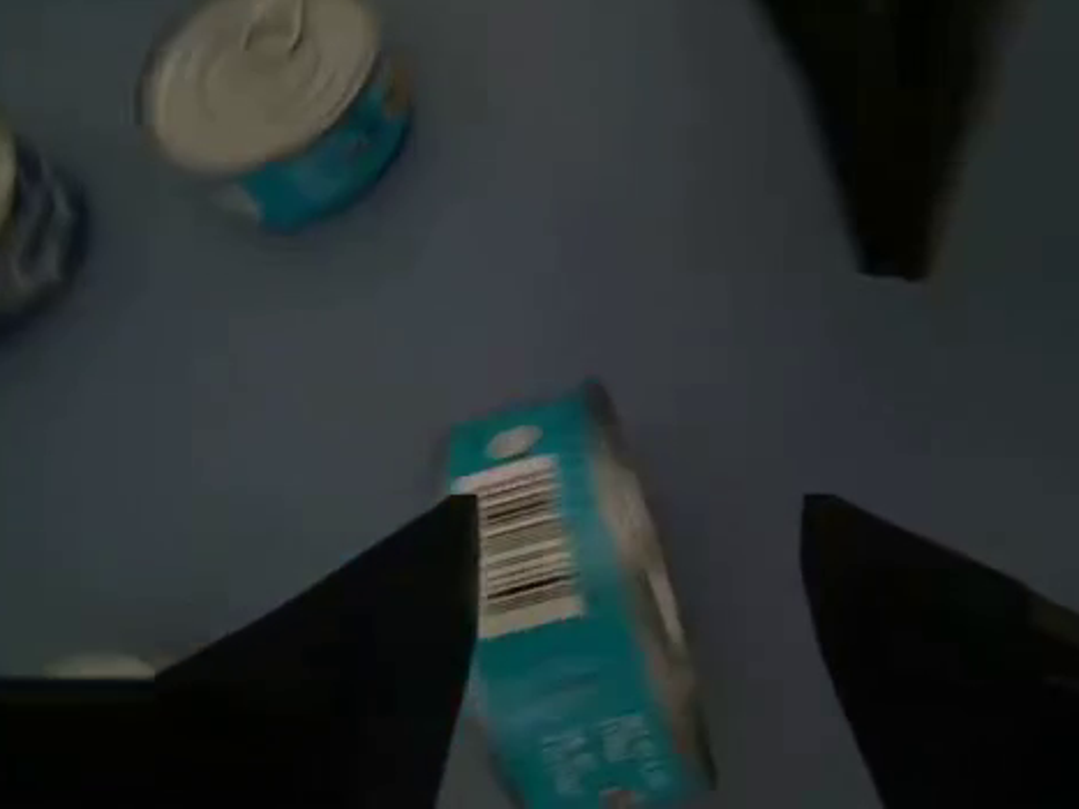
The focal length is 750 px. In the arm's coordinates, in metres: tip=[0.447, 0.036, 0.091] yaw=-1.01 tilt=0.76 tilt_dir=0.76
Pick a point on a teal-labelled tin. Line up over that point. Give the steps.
Teal-labelled tin: pixel (574, 708)
Going straight down, the gripper lands at: (645, 542)
Offset right in the image ≈ -0.012 m
Offset up in the image ≈ -0.024 m
Image right, in the arm's axes = (cos(yaw), sin(yaw)) = (cos(-1.01), sin(-1.01)) = (0.532, -0.847)
Image up, in the arm's axes = (-sin(yaw), cos(yaw)) = (0.847, 0.532)
Move = offset right × image right + offset up × image up = -0.012 × (0.532, -0.847) + (-0.024) × (0.847, 0.532) = (-0.027, -0.003) m
Goal = tip + move = (0.447, 0.036) + (-0.027, -0.003) = (0.420, 0.033) m
Length of the move = √((-0.027)² + (-0.003)²) = 0.027 m
Already lined up (within 0.02 m)? 0.027 ≥ 0.02, so no
